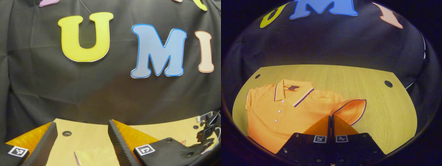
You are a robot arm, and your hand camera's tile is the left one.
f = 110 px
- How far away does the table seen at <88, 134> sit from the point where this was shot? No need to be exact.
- 62 centimeters
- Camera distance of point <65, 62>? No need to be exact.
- 65 centimeters
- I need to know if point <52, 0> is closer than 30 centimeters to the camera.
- no
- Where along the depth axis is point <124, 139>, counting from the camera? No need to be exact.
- 10 centimeters
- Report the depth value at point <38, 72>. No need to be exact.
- 67 centimeters
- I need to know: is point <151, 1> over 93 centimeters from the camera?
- no
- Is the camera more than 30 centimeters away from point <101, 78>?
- yes
